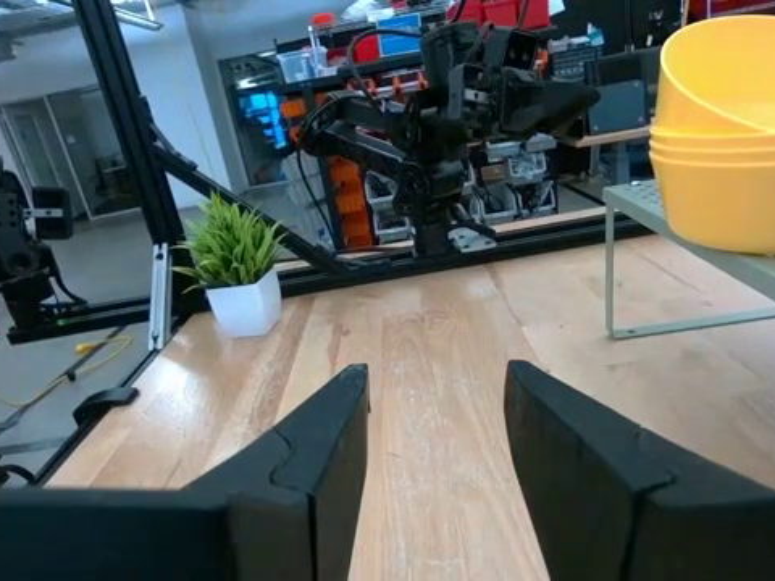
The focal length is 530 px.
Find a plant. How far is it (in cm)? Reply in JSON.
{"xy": [230, 242], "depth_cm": 58.0}
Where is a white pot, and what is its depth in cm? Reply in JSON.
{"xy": [244, 305], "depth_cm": 60.6}
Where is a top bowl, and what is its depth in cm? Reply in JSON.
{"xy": [761, 73], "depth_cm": 27.8}
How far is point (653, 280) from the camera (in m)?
0.565
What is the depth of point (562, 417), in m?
0.079
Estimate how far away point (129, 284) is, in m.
3.509
